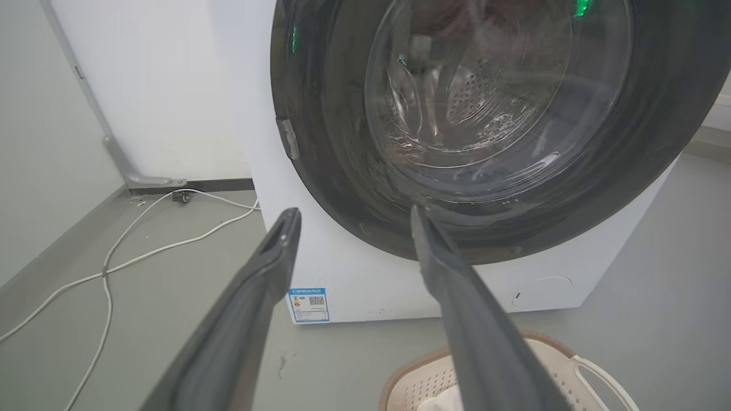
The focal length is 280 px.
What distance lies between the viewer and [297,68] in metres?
0.28

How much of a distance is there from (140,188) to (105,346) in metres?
0.65

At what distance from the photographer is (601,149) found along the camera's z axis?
35.1 cm

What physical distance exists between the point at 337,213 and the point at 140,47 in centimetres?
88.1

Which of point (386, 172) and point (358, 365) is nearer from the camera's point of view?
point (386, 172)

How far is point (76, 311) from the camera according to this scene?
65.3cm

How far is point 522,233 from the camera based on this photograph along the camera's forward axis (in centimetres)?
40.0

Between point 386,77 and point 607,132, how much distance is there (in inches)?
11.32

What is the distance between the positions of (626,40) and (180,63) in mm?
1026

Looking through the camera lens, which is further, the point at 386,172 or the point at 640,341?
the point at 640,341

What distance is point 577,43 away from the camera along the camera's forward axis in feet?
1.05

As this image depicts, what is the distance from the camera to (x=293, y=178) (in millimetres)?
376

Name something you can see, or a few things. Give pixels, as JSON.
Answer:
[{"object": "basket", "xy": [548, 356]}]

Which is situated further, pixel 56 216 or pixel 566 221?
pixel 56 216

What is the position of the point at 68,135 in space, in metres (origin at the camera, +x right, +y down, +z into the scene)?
(-0.900, -0.186, 0.796)

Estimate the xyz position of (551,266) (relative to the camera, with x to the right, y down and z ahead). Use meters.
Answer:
(0.344, 0.130, 0.506)

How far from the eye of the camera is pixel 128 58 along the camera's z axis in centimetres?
80.2

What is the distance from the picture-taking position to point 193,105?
0.91 m
